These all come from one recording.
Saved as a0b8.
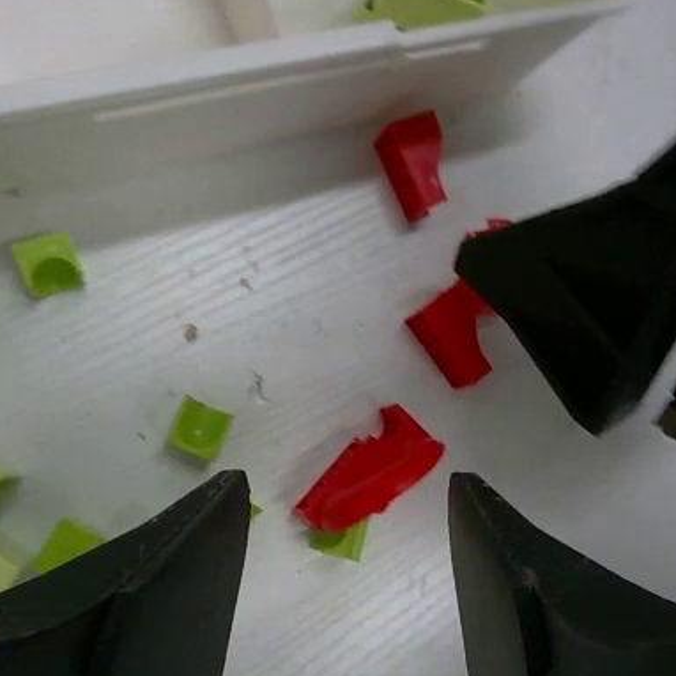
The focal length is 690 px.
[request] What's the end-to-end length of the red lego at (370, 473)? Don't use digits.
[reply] five centimetres
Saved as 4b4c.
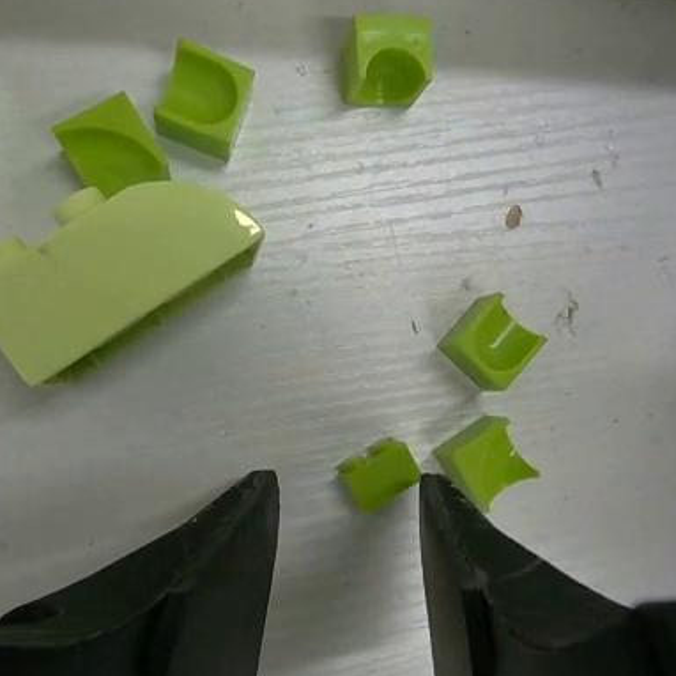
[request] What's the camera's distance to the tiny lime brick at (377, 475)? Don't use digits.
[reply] fifteen centimetres
